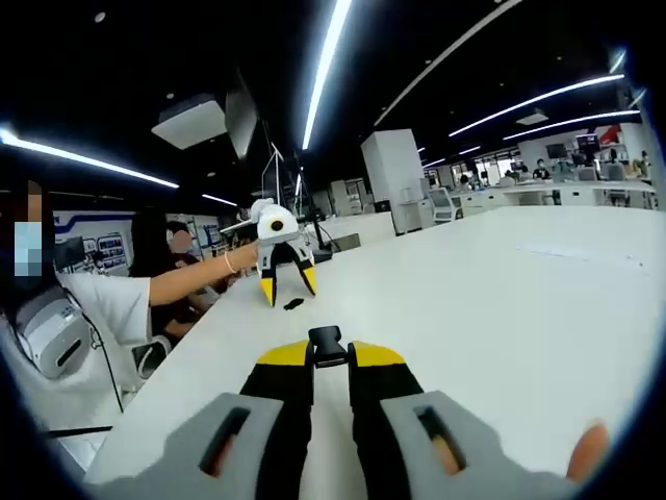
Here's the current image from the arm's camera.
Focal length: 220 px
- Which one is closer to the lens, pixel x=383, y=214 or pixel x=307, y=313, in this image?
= pixel x=307, y=313
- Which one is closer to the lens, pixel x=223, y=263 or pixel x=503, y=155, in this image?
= pixel x=223, y=263
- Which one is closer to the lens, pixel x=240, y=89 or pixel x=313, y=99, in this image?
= pixel x=240, y=89
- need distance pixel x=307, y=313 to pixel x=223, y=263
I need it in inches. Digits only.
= 9.6
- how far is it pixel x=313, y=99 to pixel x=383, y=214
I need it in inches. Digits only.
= 80.8
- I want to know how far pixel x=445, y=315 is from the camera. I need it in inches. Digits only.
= 7.4
